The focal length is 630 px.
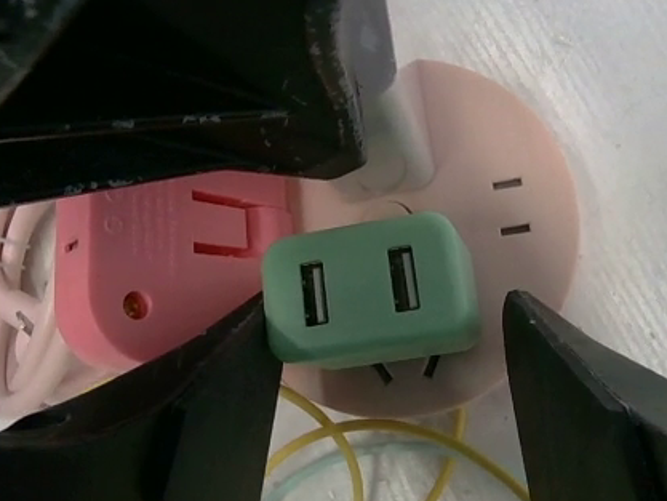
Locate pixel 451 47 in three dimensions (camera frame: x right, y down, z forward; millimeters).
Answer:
(39, -66, 200)

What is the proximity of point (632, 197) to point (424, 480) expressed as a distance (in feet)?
0.346

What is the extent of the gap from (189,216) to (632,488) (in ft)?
0.353

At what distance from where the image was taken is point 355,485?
196 millimetres

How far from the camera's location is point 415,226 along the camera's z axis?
0.120 metres

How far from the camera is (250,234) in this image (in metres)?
0.161

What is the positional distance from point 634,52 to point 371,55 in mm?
111

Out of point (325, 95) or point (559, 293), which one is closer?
point (325, 95)

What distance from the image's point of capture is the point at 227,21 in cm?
7.0

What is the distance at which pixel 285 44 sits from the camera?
7.6cm

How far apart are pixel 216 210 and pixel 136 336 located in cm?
3.6

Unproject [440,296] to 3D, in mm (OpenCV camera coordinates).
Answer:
(20, 9, 116)

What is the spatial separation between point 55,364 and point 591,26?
215 millimetres

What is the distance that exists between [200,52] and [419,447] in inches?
5.79

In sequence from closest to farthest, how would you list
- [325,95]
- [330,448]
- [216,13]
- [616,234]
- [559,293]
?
[216,13], [325,95], [559,293], [616,234], [330,448]

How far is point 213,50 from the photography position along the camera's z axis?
79 millimetres

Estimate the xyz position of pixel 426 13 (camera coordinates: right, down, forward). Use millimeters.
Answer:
(31, -79, 204)

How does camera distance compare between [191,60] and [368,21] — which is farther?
[368,21]

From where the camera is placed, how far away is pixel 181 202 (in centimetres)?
14.4

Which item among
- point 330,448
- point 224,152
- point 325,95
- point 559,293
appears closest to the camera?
point 325,95

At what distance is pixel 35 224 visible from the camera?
24.5 centimetres

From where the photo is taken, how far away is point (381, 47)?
115 millimetres

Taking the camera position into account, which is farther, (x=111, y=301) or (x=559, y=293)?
(x=559, y=293)
